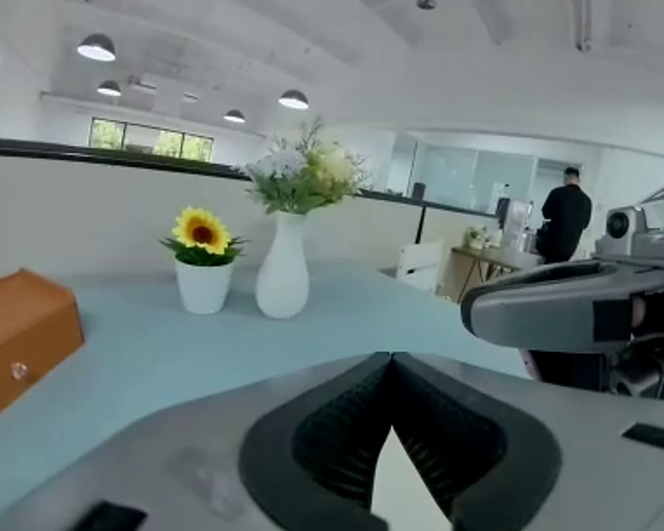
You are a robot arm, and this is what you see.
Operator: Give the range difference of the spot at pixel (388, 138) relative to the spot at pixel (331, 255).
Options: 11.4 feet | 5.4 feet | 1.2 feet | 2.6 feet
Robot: 11.4 feet
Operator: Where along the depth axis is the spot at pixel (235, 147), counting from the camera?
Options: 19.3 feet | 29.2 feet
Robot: 19.3 feet
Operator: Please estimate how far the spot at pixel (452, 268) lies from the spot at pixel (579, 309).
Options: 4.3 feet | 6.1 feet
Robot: 6.1 feet
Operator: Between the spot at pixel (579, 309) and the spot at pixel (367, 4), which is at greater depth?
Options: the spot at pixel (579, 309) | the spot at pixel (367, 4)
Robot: the spot at pixel (367, 4)
